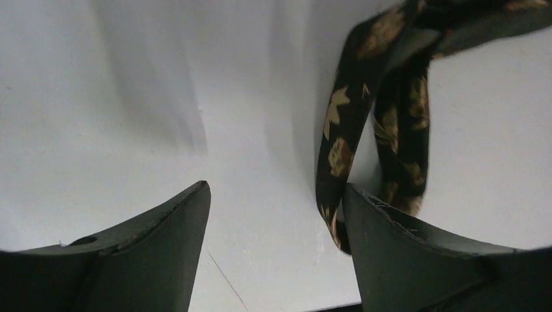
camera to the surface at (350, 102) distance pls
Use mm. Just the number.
137
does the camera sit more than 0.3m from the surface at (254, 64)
no
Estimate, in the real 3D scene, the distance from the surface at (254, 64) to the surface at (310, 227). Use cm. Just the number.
11.5
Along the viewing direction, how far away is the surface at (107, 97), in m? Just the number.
0.143
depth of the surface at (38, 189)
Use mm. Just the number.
154
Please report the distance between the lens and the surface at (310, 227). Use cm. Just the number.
19.6
